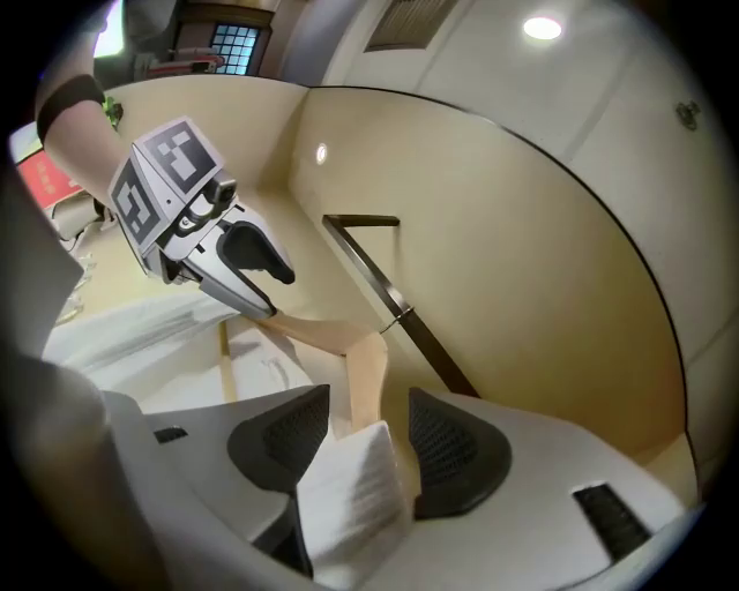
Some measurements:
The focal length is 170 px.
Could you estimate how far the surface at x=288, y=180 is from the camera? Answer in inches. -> 33.3 in
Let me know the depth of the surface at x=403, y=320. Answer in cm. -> 22.2 cm
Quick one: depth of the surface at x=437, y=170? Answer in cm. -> 30.3 cm
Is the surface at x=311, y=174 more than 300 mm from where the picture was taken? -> Yep
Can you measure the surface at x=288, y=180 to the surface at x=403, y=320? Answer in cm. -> 108.3 cm
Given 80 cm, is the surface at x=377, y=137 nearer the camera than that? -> Yep
